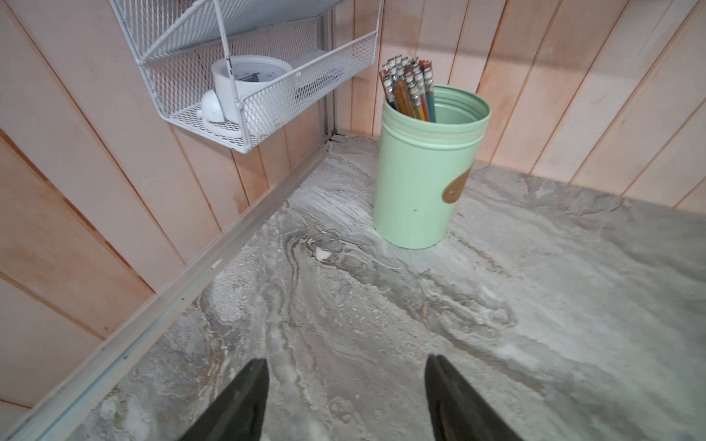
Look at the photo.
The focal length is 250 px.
The green pencil cup is approximately 97 millimetres in width.
The 3D distance between the gold oval label at pixel (452, 193) and the green pencil cup at pixel (427, 152) comes to 62 millimetres.
